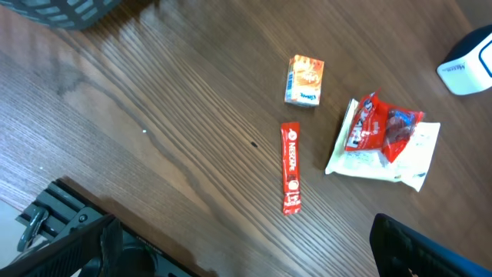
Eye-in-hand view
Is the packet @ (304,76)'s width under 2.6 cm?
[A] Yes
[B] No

[B]

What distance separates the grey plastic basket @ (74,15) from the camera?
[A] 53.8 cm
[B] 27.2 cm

[B]

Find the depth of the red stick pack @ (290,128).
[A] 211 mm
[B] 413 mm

[B]

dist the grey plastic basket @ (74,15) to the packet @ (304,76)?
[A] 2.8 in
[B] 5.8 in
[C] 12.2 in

[C]

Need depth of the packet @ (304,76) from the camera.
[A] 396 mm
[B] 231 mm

[A]

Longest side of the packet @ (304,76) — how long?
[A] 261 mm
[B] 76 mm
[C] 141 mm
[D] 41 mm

[B]

